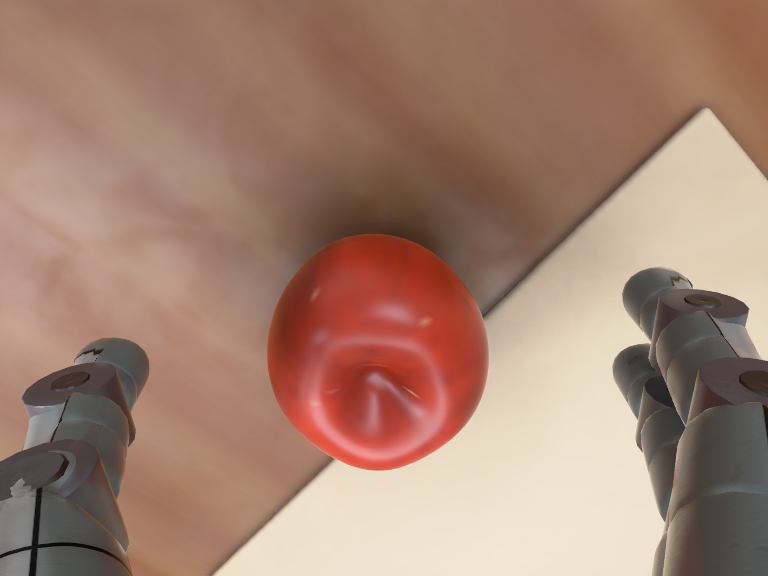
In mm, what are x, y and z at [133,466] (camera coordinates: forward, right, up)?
(208, -115, -82)

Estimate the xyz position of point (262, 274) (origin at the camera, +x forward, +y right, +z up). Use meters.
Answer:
(0.174, -0.047, 0.005)

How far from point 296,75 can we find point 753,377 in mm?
145

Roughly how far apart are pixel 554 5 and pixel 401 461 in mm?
148

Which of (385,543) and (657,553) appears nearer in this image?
(657,553)

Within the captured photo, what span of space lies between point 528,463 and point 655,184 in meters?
0.127

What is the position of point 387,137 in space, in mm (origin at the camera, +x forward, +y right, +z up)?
(157, 1, 52)

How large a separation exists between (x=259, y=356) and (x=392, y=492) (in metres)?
0.089

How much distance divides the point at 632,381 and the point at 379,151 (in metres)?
0.106

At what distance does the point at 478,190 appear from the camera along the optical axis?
16.3 cm

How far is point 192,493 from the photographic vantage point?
0.214 m

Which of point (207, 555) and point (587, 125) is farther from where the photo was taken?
point (207, 555)

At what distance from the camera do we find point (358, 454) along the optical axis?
125mm

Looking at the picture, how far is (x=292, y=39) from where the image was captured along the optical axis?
0.478ft

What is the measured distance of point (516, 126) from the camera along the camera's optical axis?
15.6cm

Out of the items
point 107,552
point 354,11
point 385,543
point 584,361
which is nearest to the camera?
point 107,552

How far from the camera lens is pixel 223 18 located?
0.144 meters

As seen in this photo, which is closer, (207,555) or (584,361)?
(584,361)

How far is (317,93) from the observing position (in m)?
0.152

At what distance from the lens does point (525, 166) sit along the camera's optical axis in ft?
0.526

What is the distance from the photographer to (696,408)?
0.071m

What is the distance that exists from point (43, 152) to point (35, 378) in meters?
0.096

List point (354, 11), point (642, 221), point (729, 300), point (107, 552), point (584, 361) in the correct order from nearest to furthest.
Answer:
point (107, 552)
point (729, 300)
point (354, 11)
point (642, 221)
point (584, 361)
